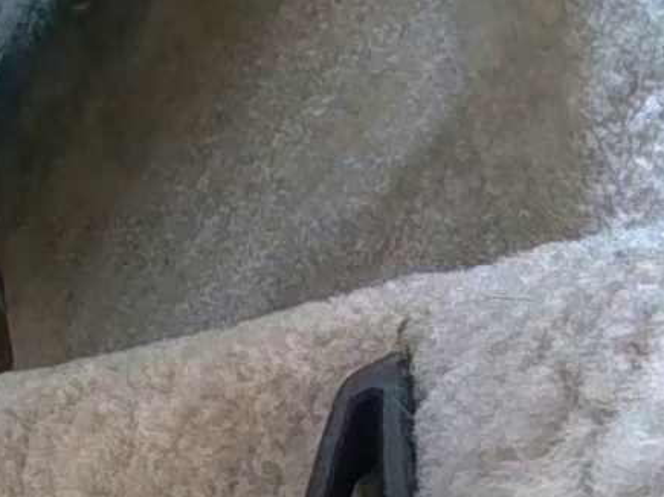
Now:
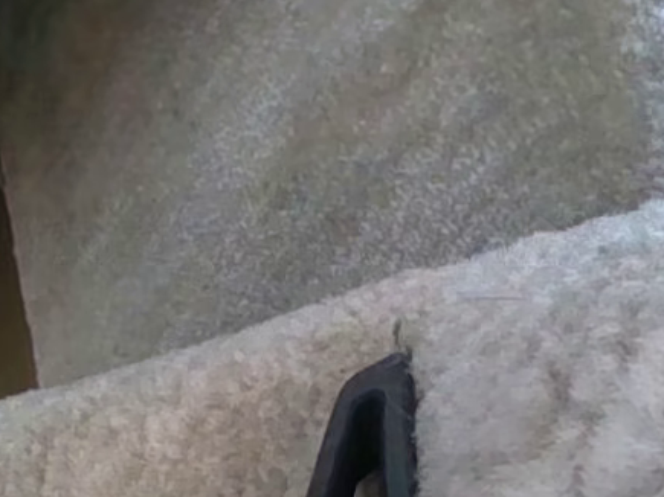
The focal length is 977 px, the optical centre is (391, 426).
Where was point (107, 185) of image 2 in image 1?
[102, 323]
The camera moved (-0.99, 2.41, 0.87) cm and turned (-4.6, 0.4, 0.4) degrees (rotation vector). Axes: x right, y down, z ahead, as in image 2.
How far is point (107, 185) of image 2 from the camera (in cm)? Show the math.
Same point in image 1: (102, 323)
Lens distortion: small
With the camera's turn undone = (102, 323) rotated by (4.6, -0.4, -0.4) degrees = (90, 245)
Shift in y = 245 - 185 = 60 px
Pixels from centre = 245 - 426 = -181 px
Depth = (focal length * move down - pixels from centre * move ahead) / shift = (977 * 2.41 - (-181) * 0.87) / 60 = (2354.57 - (-157.47)) / 60 = 2512.04 / 60 = 41.9 cm
